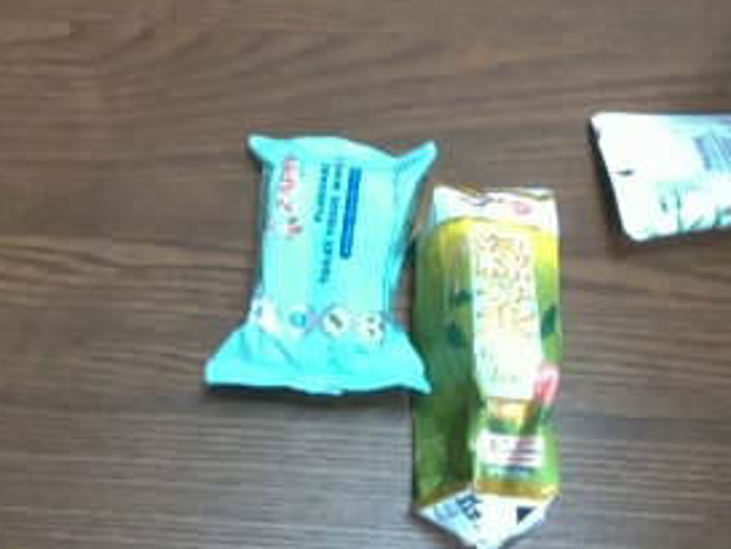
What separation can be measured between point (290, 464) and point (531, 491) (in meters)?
0.10

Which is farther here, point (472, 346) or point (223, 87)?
point (223, 87)

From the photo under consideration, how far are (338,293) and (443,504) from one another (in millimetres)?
92

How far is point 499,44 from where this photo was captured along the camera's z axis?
1.475 feet

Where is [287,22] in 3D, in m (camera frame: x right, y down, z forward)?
(-0.040, -0.127, 0.447)

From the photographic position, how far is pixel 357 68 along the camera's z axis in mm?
436

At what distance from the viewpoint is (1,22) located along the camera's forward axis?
0.43 meters

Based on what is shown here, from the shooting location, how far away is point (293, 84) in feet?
1.41

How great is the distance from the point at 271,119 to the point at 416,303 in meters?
0.12

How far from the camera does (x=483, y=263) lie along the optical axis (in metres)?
0.34

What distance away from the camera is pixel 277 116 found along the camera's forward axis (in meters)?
0.42

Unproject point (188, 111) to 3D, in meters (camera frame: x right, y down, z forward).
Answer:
(-0.085, -0.078, 0.417)

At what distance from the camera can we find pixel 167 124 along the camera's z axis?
413mm

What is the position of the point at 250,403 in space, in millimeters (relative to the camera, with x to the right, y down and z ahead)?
(-48, 53, 354)

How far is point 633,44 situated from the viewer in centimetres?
45.6

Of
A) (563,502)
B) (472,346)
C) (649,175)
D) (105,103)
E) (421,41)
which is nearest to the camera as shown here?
(472,346)

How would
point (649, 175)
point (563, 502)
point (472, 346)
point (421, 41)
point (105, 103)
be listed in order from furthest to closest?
point (421, 41) → point (105, 103) → point (649, 175) → point (563, 502) → point (472, 346)

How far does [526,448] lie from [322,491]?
83 mm

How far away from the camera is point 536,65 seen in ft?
1.46

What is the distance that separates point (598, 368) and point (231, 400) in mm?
155

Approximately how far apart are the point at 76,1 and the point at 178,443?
0.24m

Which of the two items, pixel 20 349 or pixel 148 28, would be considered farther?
pixel 148 28

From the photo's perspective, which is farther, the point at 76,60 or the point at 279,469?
the point at 76,60
